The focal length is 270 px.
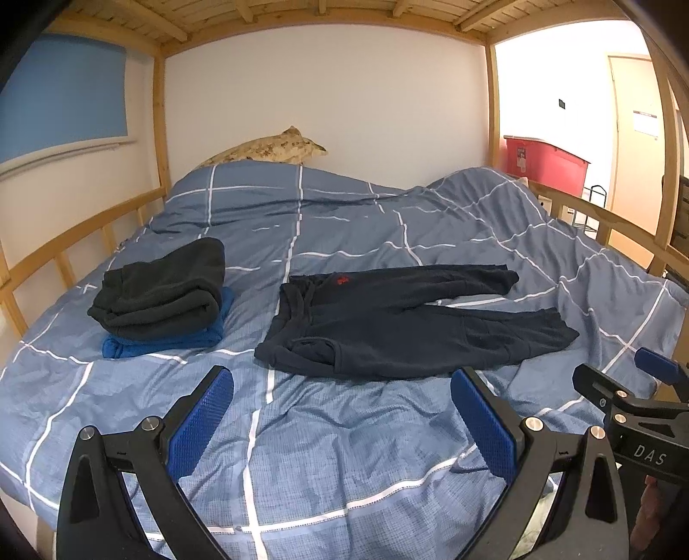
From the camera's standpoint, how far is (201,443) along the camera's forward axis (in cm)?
7.4

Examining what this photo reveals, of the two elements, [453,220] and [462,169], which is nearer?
[453,220]

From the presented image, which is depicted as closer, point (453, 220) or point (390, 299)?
point (390, 299)

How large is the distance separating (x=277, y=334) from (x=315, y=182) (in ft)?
2.563

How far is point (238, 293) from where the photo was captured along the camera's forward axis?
512mm

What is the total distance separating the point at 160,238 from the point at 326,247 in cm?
59.7

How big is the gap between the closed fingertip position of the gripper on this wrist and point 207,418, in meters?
0.071

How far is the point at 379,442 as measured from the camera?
0.228 m

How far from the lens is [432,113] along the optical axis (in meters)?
1.143

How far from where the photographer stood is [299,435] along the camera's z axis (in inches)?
9.75

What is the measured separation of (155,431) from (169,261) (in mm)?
428

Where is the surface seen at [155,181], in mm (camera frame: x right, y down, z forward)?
(-1075, -645, 1151)

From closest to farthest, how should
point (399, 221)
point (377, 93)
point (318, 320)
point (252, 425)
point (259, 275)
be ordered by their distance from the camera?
point (252, 425) → point (318, 320) → point (259, 275) → point (399, 221) → point (377, 93)

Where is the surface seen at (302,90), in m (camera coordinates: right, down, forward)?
(-0.198, -1.031, 1.049)

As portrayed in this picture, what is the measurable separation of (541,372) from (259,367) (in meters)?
0.393

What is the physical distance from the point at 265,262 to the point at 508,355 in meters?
0.528

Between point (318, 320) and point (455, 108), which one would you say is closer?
point (318, 320)

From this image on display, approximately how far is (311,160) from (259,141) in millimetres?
339

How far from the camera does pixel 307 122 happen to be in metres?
1.136

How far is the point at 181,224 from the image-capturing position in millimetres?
831

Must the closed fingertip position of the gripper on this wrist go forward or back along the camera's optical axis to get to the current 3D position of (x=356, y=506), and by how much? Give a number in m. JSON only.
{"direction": "forward", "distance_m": 0.035}

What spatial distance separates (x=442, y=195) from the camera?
1117 mm

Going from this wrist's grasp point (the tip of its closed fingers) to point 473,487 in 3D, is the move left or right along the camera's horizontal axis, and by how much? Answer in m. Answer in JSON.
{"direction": "right", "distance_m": 0.124}

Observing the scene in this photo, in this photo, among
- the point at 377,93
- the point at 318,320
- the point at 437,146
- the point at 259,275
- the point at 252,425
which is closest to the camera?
the point at 252,425

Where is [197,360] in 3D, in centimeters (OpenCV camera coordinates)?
(-21.1, 9.9, 33.7)

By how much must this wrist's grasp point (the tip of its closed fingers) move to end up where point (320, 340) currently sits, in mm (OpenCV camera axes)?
(-28, 28, 217)

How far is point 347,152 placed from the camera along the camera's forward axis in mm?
1229
